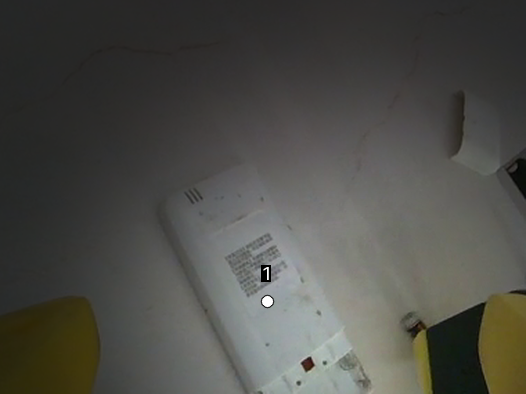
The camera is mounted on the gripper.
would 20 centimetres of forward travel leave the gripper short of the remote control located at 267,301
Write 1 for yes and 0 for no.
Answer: 0
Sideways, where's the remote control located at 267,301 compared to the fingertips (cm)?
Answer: left: 0.8
